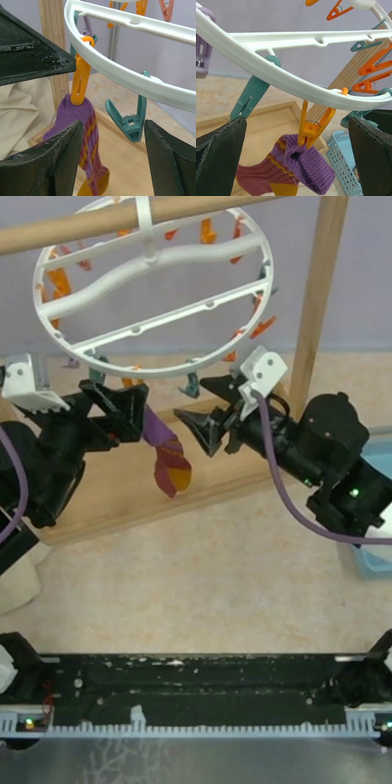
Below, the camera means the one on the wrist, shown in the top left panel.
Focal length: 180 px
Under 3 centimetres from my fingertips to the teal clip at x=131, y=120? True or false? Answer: true
